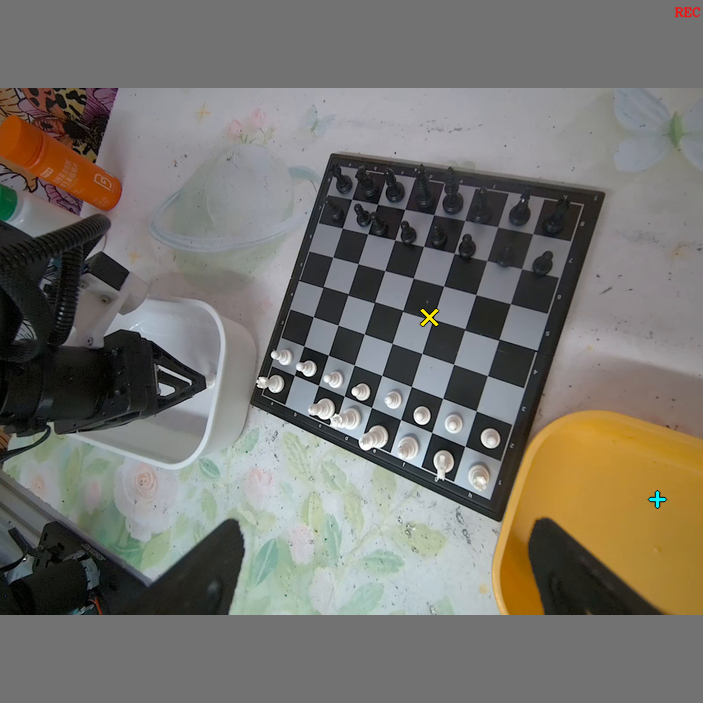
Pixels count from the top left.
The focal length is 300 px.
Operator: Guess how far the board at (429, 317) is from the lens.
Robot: 29.1 cm
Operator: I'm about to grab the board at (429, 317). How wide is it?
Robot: 28.0 cm
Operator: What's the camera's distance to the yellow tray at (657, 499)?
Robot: 23.7 cm
